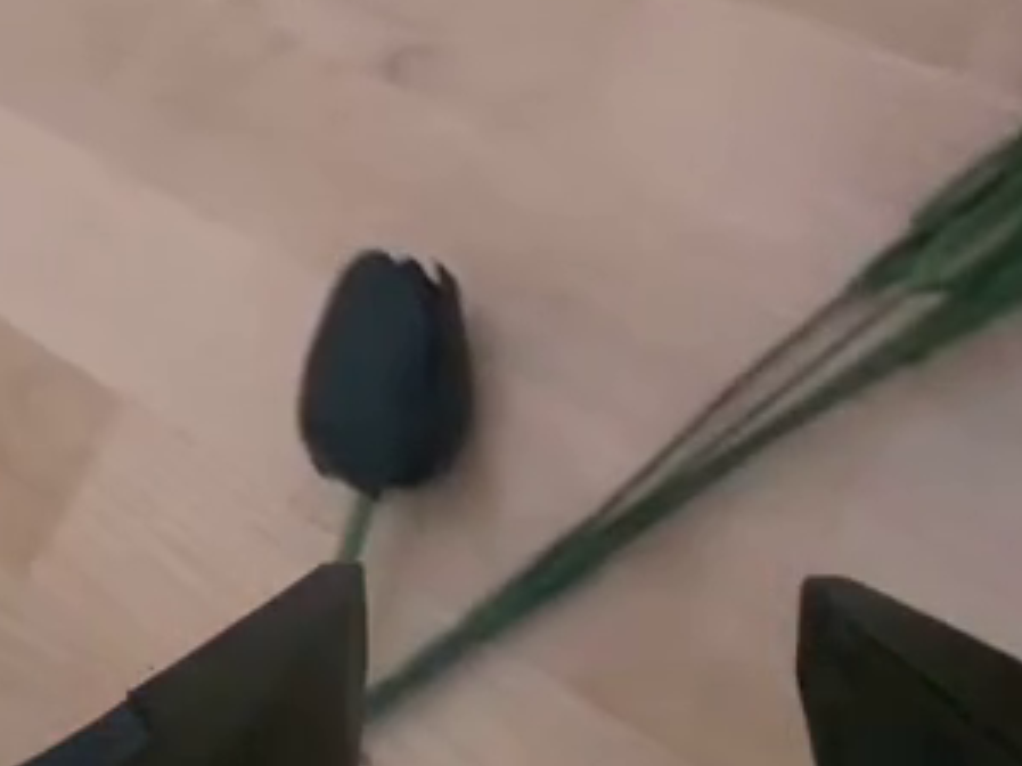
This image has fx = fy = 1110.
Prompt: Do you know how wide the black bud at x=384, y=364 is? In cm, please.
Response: Probably around 3.1cm.

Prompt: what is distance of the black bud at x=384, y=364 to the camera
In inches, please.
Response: The camera is 8.1in from the black bud at x=384, y=364.

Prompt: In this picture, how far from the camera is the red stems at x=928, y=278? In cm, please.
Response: About 20.1cm from the camera.

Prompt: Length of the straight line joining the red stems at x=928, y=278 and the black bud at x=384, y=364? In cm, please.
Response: Around 10.1cm, point to point.

